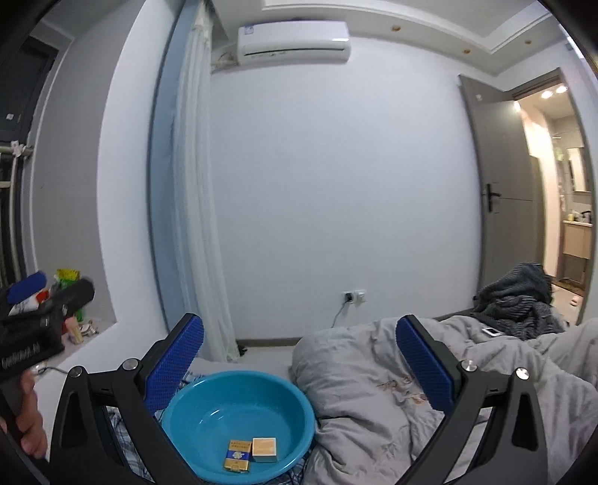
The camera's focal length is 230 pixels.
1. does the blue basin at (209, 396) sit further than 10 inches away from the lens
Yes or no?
yes
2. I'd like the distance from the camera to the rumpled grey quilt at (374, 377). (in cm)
47.2 centimetres
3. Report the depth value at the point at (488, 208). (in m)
1.323 metres
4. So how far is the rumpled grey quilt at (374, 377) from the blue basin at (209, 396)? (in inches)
16.9 inches
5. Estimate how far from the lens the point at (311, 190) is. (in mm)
1447 millimetres
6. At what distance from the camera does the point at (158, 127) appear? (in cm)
80.3 centimetres
